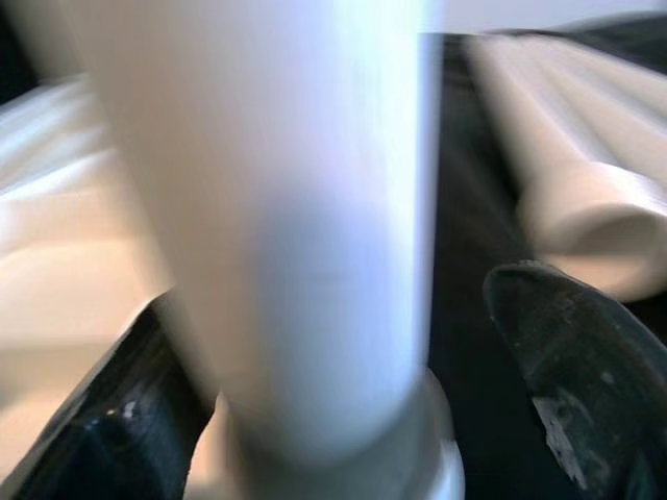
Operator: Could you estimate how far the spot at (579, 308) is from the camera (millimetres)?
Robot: roughly 69 mm
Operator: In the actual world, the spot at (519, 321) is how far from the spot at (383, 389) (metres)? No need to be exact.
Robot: roughly 0.03 m
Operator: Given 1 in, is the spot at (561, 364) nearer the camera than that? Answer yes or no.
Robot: no
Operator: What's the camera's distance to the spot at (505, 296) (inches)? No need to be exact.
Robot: roughly 3 in
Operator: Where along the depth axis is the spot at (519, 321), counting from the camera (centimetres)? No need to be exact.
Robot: roughly 8 cm
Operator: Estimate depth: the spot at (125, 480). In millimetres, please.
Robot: roughly 61 mm
